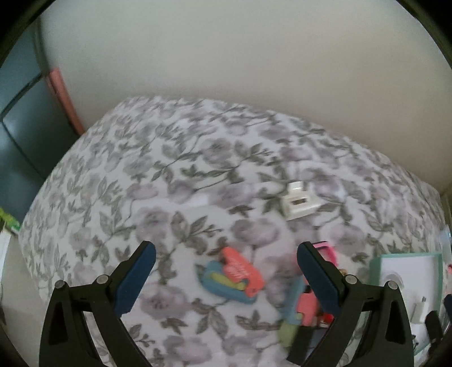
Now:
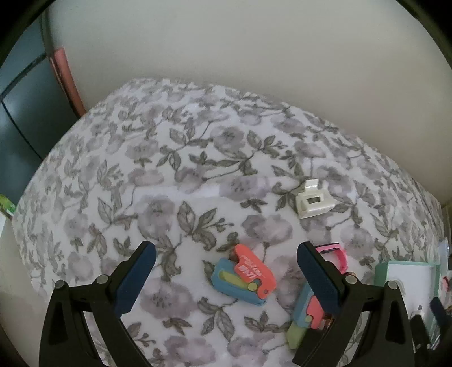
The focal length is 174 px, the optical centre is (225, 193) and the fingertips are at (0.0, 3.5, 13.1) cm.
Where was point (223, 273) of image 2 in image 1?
[213, 274]
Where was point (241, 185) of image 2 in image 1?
[228, 193]
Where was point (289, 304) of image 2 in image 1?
[279, 302]
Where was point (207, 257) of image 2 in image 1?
[199, 261]
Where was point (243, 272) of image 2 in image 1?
[231, 273]
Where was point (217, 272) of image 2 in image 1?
[208, 274]
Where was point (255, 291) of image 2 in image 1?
[244, 290]
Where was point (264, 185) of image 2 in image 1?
[249, 191]
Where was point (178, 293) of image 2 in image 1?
[174, 295]
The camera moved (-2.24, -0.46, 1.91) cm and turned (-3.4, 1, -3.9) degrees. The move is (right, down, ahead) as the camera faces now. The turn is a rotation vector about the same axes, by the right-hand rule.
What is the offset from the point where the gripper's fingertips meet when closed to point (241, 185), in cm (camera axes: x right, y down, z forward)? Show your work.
In image 1: (228, 193)
Lens distortion: small
Corrected for the turn = (228, 193) rotated by (3.4, -1, 3.9) degrees = (225, 183)
Disparity in x = 225 − 241 = -16 px
Pixels from centre = 225 − 225 = 0 px
Depth = (focal length × move right − pixels from centre × move ahead) / disparity = (174 × (-2.24) − 0 × 1.91) / (-16) = (-389.76 − 0) / (-16) = -389.76 / (-16) = 24.4 cm
Right of the camera = (x − centre x) × depth / focal length = (241 − 225) × 24.4 / 174 = 2.2 cm
Down from the camera = (y − centre y) × depth / focal length = (185 − 193) × 24.4 / 174 = -1.1 cm
From the fingertips = (right, down, depth) − fingertips = (2.2, -1.1, 24.4) − (0.0, 3.5, 13.1) = (2.2, -4.6, 11.3) cm
Would the fingertips close on that exact spot? no
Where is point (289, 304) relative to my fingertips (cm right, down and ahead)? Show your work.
In image 1: (279, 302)
Lens distortion: too large to triangulate
Estimated depth ≈ 17.8 cm
Right of the camera ≈ 8.1 cm
Down from the camera ≈ 14.1 cm
From the fingertips = (right, down, depth) − fingertips = (8.1, 14.1, 17.8) − (0.0, 3.5, 13.1) = (8.1, 10.6, 4.7) cm
Would the fingertips close on that exact spot? no
